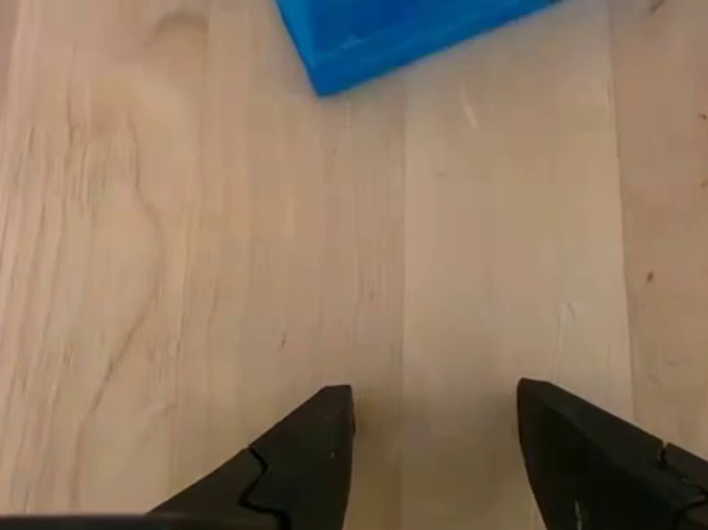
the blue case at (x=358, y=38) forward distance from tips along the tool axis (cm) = 2.1
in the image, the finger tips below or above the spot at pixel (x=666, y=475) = above
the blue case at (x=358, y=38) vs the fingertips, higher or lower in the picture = higher
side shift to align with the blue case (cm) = 1.5 left
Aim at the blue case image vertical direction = up
